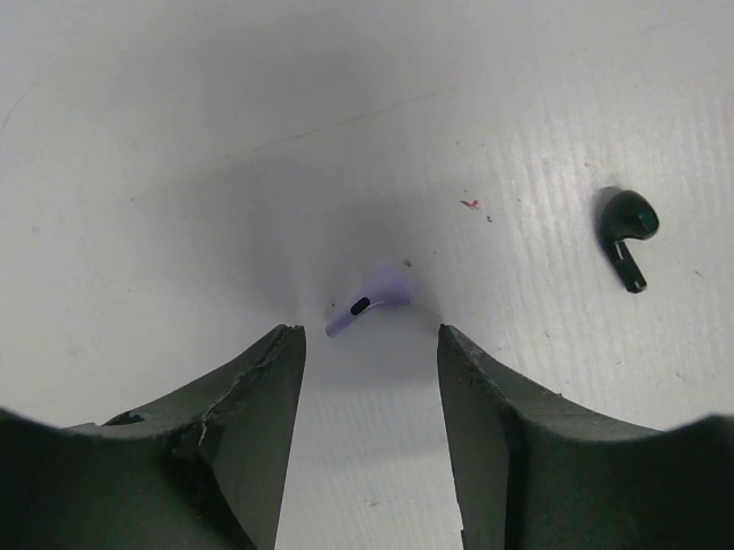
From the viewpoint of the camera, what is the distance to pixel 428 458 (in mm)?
167

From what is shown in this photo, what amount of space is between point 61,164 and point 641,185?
187 millimetres

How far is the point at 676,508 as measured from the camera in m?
0.036

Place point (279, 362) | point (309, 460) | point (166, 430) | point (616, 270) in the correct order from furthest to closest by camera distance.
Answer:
point (309, 460)
point (616, 270)
point (279, 362)
point (166, 430)

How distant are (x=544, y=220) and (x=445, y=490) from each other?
4.19 inches

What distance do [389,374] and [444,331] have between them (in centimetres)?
3.4

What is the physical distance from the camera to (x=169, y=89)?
141 millimetres

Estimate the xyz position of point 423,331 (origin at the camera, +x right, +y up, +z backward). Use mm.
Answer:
(19, -18, -154)

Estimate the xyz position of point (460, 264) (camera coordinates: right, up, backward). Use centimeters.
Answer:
(3.0, 0.5, -14.6)

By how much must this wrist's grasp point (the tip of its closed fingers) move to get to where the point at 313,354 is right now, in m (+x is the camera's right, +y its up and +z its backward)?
(-0.019, -0.009, -0.011)

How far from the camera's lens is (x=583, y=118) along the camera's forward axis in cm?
13.0

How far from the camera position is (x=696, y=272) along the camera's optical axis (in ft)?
0.454

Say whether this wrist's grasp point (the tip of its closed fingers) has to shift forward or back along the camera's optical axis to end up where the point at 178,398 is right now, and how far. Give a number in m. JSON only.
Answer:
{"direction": "back", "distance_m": 0.065}

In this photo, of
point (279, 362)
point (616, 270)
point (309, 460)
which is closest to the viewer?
point (279, 362)

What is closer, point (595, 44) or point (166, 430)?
point (166, 430)

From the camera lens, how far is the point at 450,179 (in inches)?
5.47

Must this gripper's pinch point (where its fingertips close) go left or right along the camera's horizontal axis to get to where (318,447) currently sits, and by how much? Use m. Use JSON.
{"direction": "left", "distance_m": 0.019}

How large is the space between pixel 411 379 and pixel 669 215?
0.317ft

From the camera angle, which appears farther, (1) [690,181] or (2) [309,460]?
(2) [309,460]

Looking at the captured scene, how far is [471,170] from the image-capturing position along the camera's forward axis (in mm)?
138

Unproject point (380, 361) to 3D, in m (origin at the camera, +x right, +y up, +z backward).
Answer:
(0.004, -0.029, -0.158)

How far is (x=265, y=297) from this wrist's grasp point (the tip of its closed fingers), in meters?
0.038

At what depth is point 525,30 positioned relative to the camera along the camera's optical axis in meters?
0.125

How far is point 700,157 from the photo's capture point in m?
0.130

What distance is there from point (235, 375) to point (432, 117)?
0.092 metres

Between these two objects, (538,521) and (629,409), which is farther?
(629,409)

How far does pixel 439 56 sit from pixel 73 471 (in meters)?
0.130
